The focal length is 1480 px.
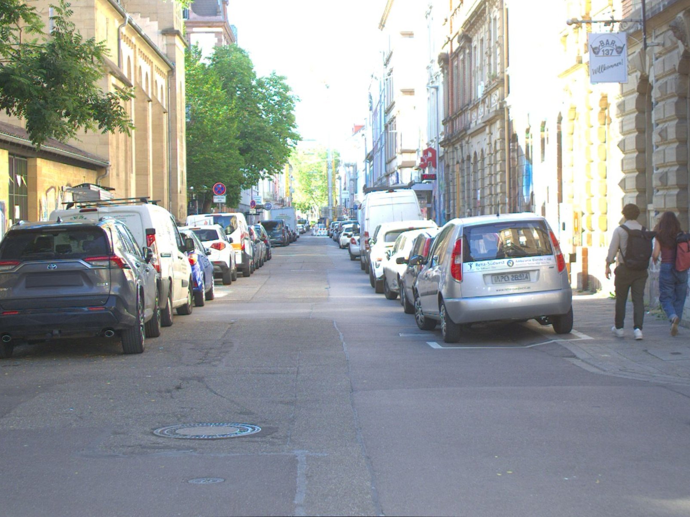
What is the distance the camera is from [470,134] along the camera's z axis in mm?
55271

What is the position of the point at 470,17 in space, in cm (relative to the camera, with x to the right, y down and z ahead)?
(478, -910, 5618)

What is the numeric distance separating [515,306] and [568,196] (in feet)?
52.3

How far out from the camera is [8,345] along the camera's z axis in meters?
17.6

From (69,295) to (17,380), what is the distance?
7.23 feet

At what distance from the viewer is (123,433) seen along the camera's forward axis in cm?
1077

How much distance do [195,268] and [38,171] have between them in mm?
12900

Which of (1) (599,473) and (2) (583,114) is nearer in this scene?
(1) (599,473)

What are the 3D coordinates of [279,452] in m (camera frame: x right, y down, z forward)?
(-0.44, 1.28, 9.80)

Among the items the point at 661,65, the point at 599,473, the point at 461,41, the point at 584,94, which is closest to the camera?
the point at 599,473

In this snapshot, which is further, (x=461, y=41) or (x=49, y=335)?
(x=461, y=41)

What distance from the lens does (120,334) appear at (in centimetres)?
1731

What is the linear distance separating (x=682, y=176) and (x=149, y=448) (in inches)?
551

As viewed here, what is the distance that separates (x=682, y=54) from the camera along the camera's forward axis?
876 inches

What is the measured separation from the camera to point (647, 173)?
25530 millimetres

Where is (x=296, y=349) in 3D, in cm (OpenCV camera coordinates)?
(-60, 111, 1821)

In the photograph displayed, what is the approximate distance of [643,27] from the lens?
2505cm

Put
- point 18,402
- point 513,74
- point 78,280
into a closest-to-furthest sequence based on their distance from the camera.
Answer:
1. point 18,402
2. point 78,280
3. point 513,74

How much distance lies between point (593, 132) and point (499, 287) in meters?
13.3

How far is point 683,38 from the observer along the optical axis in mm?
21749

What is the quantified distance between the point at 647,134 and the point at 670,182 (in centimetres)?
268

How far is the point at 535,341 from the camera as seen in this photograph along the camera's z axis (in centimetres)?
1914

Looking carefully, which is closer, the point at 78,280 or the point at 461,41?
the point at 78,280
